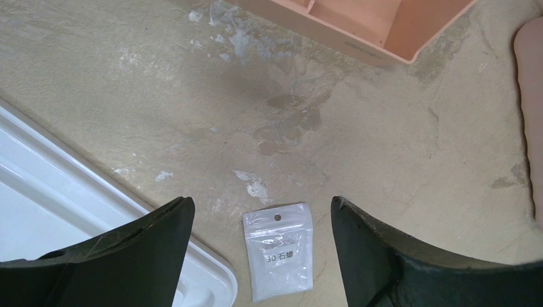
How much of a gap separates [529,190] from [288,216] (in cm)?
29.5

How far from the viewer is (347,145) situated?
9.42 inches

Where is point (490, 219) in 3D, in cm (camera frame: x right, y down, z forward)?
(24.7, 7.2, 31.3)

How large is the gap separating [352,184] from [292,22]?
0.481ft

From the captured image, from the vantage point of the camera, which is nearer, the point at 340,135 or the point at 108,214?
the point at 108,214

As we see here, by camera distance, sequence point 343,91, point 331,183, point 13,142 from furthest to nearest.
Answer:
1. point 331,183
2. point 343,91
3. point 13,142

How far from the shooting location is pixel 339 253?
12.9 cm

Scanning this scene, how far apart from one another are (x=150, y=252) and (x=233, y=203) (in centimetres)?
13.1

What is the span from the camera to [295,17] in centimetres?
17.2

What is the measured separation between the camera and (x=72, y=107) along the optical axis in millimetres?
180

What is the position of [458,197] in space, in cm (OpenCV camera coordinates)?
(19.5, 4.5, 29.1)

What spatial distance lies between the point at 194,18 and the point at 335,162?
15.5 centimetres

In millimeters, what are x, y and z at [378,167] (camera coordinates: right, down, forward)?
(95, 11, 254)

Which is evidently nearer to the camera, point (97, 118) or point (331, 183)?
point (97, 118)

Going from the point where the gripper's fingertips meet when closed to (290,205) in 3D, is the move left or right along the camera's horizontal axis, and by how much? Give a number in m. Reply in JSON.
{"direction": "right", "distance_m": 0.020}

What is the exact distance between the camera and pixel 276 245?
239 mm

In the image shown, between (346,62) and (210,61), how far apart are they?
105 millimetres

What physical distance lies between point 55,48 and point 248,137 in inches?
5.32

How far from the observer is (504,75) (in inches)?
10.35

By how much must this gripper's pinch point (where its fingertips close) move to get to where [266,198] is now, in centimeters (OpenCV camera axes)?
(0.0, 1.1, 8.5)

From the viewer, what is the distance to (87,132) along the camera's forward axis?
0.609 feet

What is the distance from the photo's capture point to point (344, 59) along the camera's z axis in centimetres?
21.8

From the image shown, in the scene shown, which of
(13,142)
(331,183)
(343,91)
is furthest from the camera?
(331,183)

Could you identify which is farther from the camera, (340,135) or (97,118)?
(340,135)

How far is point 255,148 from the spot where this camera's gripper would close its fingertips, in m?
0.078

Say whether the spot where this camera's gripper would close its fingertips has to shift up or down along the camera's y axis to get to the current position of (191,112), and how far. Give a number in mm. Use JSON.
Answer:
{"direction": "up", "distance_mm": 57}

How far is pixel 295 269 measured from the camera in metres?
0.252
